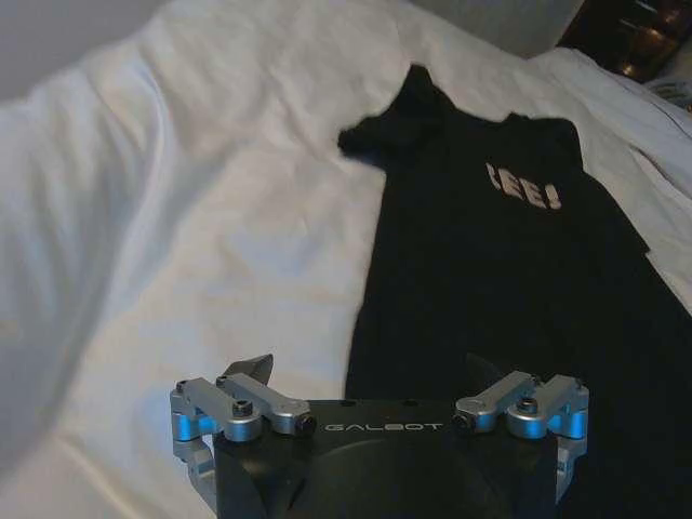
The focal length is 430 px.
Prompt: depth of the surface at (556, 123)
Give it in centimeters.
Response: Its depth is about 71.8 cm.

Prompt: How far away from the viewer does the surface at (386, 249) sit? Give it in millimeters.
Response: Depth: 359 mm.

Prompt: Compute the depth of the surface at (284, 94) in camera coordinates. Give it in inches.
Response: Approximately 21.1 in.

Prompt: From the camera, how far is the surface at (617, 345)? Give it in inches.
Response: I'd say 15.6 in.

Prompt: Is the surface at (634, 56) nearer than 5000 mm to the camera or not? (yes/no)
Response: Yes.

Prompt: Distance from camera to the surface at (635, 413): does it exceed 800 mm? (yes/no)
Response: No.

